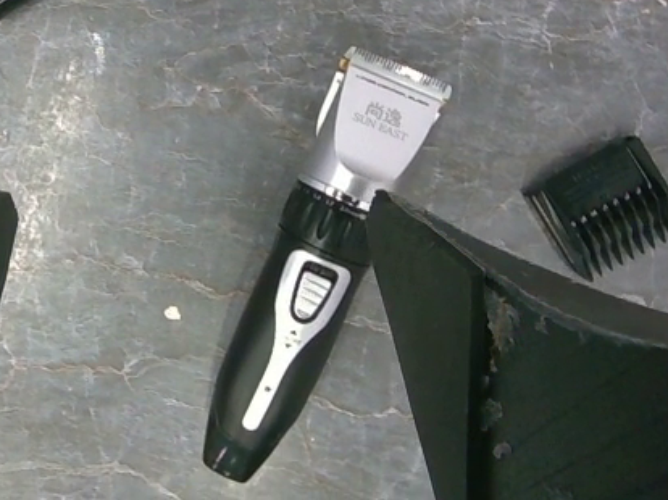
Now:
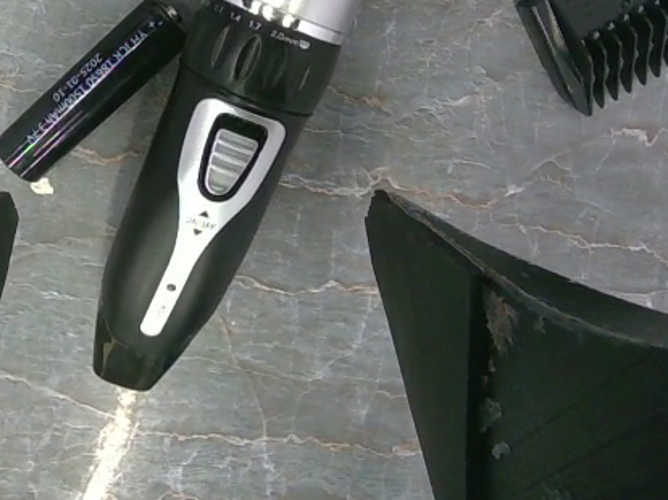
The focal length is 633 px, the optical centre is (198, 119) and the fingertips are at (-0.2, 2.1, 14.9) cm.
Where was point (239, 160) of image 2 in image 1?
[319, 294]
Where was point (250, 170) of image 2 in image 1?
[326, 302]
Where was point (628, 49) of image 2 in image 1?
[609, 230]
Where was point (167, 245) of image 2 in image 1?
[265, 356]
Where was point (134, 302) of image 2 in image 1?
[238, 402]
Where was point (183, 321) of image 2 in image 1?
[274, 420]
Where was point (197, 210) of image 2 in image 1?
[288, 329]
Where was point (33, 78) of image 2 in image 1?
[173, 233]
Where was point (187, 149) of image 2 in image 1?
[283, 285]
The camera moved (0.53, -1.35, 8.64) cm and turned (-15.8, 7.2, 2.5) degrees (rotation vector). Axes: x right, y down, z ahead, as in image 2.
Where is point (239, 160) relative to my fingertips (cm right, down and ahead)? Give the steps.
Same point in image 1: (319, 294)
Lens distortion: small
With the camera's turn undone = (319, 294) rotated by (15.8, -7.2, -2.5) degrees = (238, 110)
Parallax in y = 110 - 160 = -50 px
Pixels from centre = 110 - 119 = -9 px
Depth = (focal length * move down - pixels from centre * move ahead) / parallax = (633 * (-1.35) - (-9) * 8.64) / (-50) = (-854.55 - (-77.76)) / (-50) = -776.79 / (-50) = 15.5 cm
Right of the camera = (x - centre x) * depth / focal length = (239 - 198) * 15.5 / 633 = 1.0 cm
Down from the camera = (y - centre y) * depth / focal length = (160 - 119) * 15.5 / 633 = 1.0 cm
Offset = (right, down, depth) - fingertips = (1.0, 1.0, 15.5) - (-0.2, 2.1, 14.9) = (1.2, -1.1, 0.6) cm
Between the fingers? maybe
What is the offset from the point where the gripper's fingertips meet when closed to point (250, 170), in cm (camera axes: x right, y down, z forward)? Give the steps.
Same point in image 1: (326, 302)
Lens distortion: small
With the camera's turn undone = (326, 302) rotated by (15.8, -7.2, -2.5) degrees = (245, 117)
Parallax in y = 117 - 170 = -53 px
Pixels from centre = 117 - 119 = -2 px
Depth = (focal length * move down - pixels from centre * move ahead) / parallax = (633 * (-1.35) - (-2) * 8.64) / (-53) = (-854.55 - (-17.28)) / (-53) = -837.27 / (-53) = 15.8 cm
Right of the camera = (x - centre x) * depth / focal length = (250 - 198) * 15.8 / 633 = 1.3 cm
Down from the camera = (y - centre y) * depth / focal length = (170 - 119) * 15.8 / 633 = 1.3 cm
Offset = (right, down, depth) - fingertips = (1.3, 1.3, 15.8) - (-0.2, 2.1, 14.9) = (1.5, -0.8, 0.9) cm
Between the fingers? maybe
